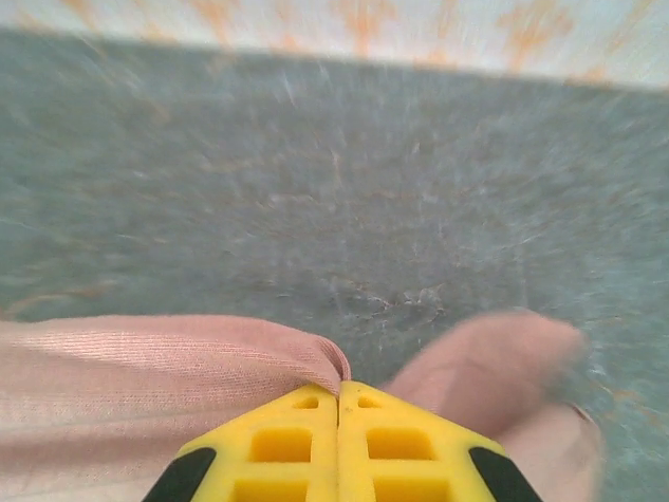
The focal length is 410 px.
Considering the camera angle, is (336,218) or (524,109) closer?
(336,218)

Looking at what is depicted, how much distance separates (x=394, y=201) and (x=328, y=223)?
5.6 centimetres

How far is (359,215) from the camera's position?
325 mm

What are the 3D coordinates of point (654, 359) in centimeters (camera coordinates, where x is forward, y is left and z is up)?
(27.5, -21.7, -7.4)

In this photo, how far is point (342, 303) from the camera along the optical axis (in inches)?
11.89

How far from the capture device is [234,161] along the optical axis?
35.0 cm

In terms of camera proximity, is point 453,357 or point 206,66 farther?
point 206,66

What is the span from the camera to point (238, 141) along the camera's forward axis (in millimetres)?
357

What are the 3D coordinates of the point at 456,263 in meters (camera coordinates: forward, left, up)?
(0.307, -0.091, -0.009)

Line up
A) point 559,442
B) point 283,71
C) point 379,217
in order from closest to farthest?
point 559,442 → point 379,217 → point 283,71

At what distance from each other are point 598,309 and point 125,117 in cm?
42.0

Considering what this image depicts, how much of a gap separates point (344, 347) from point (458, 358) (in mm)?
78

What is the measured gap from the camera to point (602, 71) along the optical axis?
35.5 cm

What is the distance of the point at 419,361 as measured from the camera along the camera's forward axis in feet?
0.92

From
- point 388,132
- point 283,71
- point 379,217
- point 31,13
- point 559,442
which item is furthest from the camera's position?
point 31,13

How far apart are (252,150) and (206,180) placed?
1.80 inches

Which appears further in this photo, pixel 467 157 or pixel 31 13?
pixel 31 13

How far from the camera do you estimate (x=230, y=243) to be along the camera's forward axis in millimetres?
324

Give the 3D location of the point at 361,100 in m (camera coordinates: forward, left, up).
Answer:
(0.364, -0.024, 0.133)

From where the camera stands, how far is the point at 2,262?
0.33 metres

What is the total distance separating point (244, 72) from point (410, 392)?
313mm

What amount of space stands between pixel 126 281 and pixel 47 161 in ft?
0.48

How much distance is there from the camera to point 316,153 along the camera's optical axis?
348 mm
